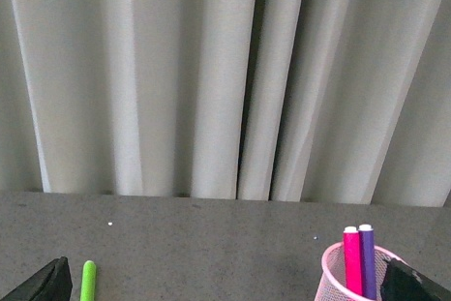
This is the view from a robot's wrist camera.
Tell me if the purple pen is further right than the fingers. Return a boolean.

True

Forward distance along the gripper's pointing direction, fingertips to the purple pen in inches? A rough figure will do.

9

